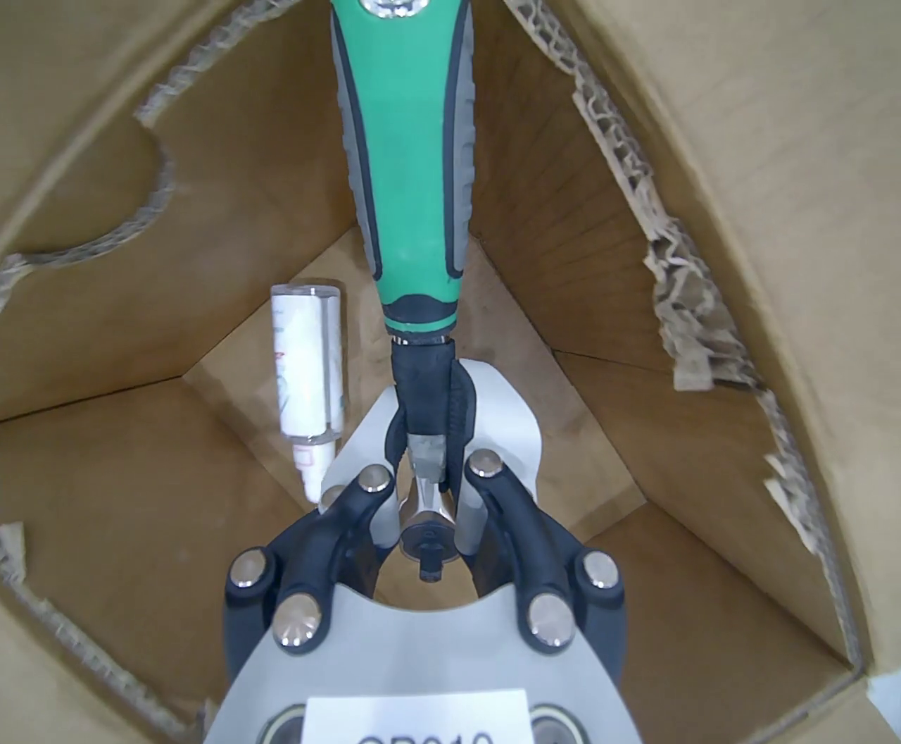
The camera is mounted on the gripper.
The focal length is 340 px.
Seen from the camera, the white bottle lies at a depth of 19.8 centimetres.
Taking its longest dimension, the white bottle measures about 14.4 centimetres.
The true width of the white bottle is 3.9 centimetres.
